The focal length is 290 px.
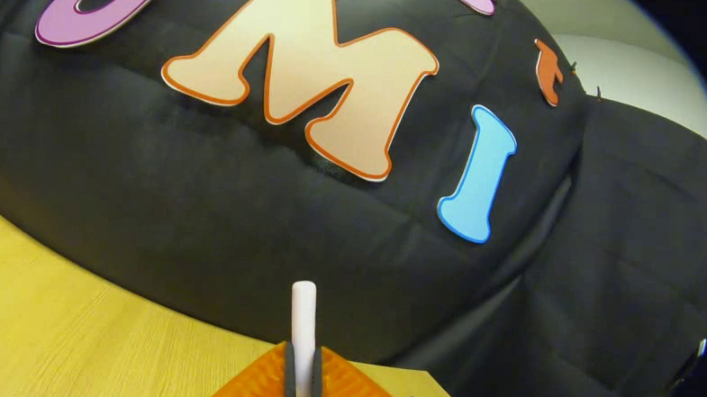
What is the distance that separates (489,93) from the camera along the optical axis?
520 mm

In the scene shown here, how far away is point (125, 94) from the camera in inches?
10.48

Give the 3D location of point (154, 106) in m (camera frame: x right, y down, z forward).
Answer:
(-0.247, -0.146, 0.290)

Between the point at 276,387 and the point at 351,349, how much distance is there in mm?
509

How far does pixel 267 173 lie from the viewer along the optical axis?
378 millimetres

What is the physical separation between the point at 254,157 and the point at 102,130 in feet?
0.733

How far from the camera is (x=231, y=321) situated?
15.96 inches

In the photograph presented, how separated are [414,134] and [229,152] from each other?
0.291 metres

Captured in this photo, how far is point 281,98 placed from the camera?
0.361m

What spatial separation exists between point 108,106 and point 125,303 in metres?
0.323

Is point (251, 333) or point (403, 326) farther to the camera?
point (403, 326)

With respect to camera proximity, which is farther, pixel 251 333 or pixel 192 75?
pixel 251 333

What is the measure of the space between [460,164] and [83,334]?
66.0cm

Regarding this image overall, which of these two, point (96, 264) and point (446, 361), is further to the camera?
point (446, 361)

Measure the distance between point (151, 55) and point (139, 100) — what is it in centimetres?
7.4

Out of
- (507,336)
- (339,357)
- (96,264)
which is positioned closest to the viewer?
(339,357)

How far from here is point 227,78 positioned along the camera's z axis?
322mm

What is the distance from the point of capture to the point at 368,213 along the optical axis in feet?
1.503

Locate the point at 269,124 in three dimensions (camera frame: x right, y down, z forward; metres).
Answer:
(-0.108, -0.115, 0.364)

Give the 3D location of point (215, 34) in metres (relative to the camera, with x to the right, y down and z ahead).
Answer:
(-0.168, -0.258, 0.296)

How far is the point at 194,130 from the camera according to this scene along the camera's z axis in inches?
12.69

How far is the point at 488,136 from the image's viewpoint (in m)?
0.537

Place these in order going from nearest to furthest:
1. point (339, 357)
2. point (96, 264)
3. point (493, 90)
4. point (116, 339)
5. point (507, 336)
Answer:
point (339, 357), point (116, 339), point (96, 264), point (493, 90), point (507, 336)
